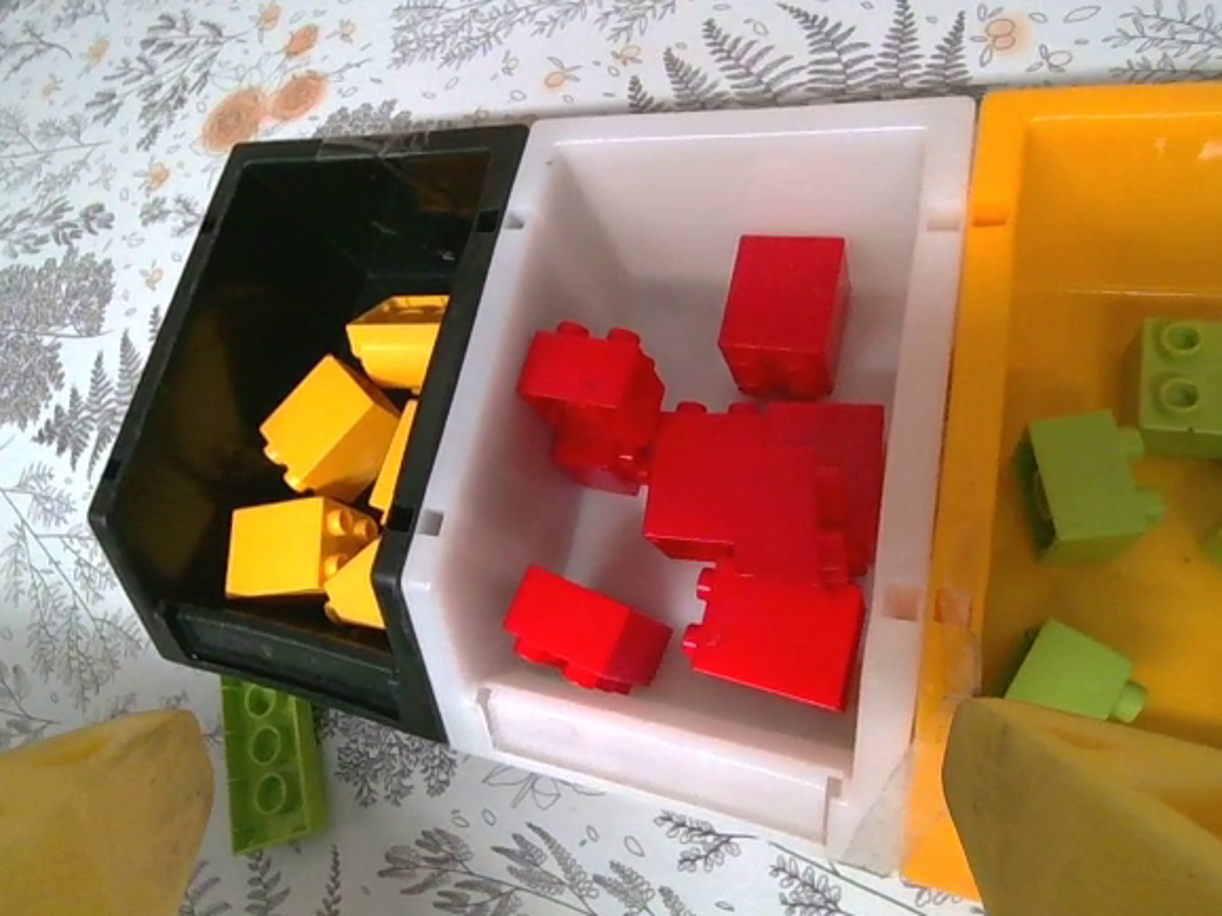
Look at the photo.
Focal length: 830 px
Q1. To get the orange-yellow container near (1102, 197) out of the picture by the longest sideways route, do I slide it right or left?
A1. left

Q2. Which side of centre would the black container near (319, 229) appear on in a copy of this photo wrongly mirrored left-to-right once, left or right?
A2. right

